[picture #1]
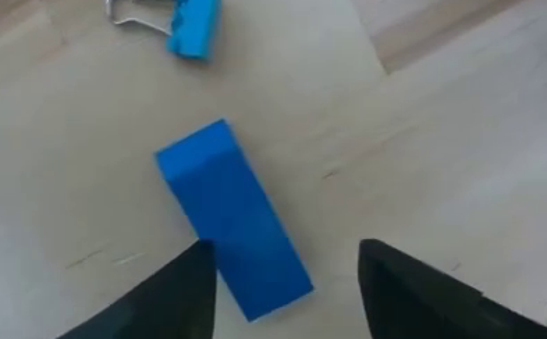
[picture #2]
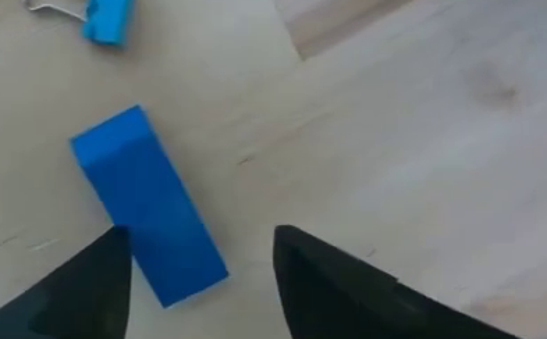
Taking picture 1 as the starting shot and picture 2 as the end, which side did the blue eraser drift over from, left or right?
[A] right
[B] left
A
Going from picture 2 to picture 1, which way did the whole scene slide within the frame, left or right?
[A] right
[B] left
A
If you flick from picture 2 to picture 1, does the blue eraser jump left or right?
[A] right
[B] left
A
